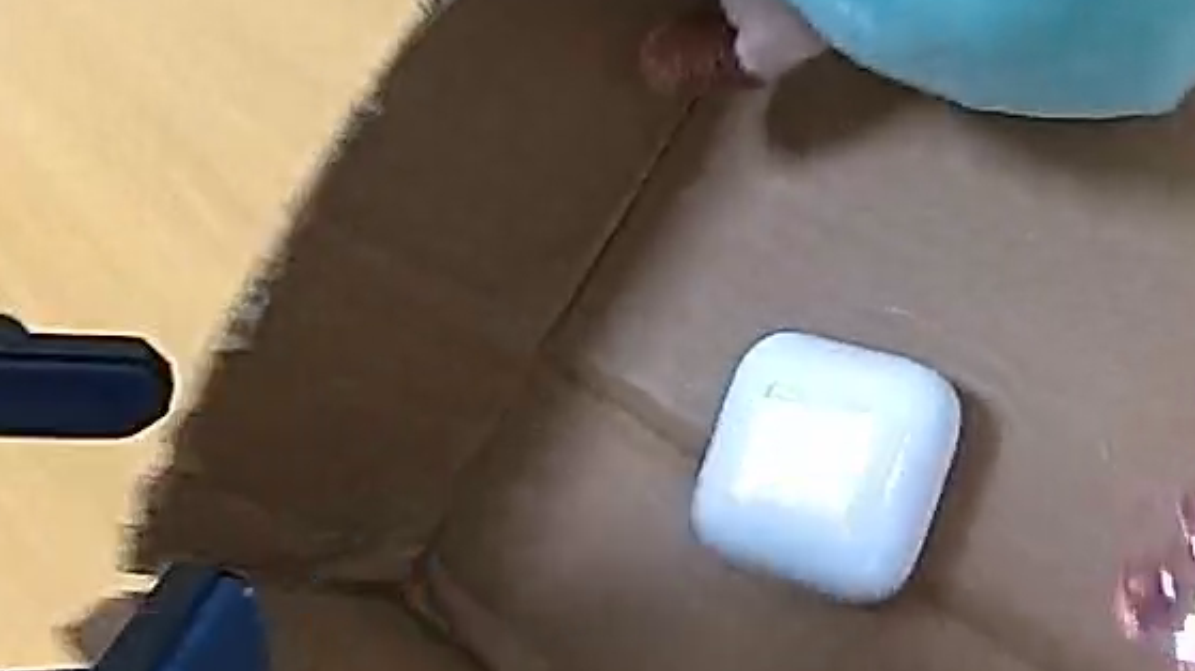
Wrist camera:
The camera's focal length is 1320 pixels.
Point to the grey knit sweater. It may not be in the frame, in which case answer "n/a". n/a
